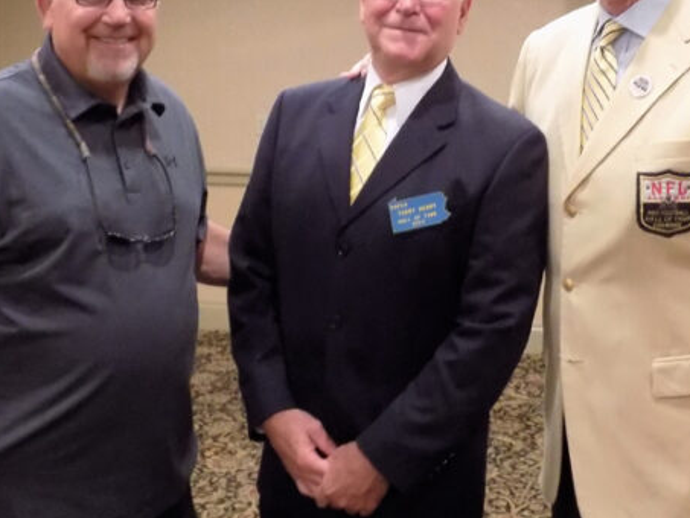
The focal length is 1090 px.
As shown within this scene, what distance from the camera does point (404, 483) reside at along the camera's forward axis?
1661 millimetres

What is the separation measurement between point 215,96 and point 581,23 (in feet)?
15.4

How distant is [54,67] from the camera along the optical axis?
1.73 meters

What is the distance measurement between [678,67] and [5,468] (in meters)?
1.18

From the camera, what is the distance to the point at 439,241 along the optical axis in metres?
1.65

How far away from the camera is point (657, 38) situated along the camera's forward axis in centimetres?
164

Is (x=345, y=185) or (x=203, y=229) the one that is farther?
(x=203, y=229)

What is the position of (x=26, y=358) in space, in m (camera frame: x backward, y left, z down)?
(-1.69, 0.49, 0.15)

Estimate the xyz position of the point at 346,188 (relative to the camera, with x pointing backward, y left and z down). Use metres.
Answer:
(-1.72, 0.00, -0.11)

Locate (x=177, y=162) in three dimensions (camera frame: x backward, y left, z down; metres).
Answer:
(-1.88, 0.29, -0.17)

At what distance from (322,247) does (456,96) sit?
0.32m

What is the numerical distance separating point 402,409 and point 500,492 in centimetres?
237

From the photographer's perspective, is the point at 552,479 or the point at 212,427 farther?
the point at 212,427

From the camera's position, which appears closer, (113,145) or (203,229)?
(113,145)

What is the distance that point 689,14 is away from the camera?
1.63 m

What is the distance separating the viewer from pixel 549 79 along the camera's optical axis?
180 centimetres

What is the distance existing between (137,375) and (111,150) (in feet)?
1.18

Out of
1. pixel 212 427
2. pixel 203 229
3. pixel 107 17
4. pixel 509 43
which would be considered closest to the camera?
pixel 107 17

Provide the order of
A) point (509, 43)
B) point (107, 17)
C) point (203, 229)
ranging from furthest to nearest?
1. point (509, 43)
2. point (203, 229)
3. point (107, 17)

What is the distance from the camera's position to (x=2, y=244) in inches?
65.1

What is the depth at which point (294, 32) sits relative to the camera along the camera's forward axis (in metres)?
6.12

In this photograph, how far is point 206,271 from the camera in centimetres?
208

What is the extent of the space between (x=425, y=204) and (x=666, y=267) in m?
0.36
